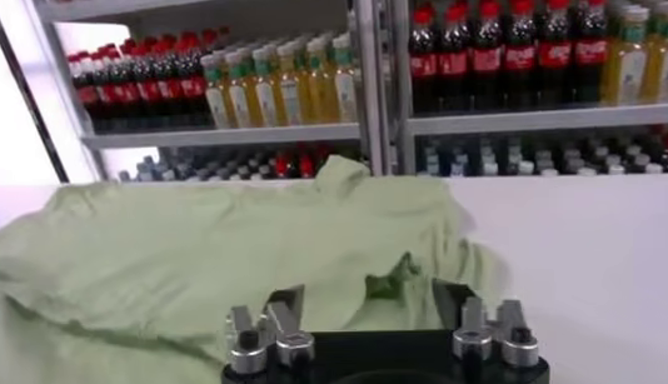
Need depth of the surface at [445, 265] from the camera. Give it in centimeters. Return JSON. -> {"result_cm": 32.4}
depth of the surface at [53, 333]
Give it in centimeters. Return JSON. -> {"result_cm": 32.5}
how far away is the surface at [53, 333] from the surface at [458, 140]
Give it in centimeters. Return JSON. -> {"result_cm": 105.9}
